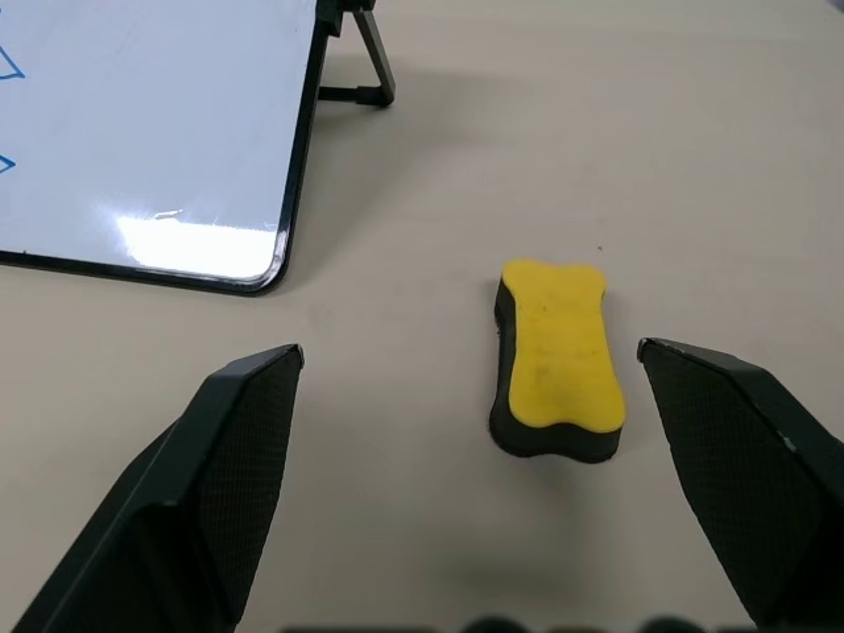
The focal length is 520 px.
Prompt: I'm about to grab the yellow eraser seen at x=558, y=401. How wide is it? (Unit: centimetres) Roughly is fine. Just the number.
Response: 3

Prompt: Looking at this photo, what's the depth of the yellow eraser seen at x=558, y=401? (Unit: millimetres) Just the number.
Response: 147

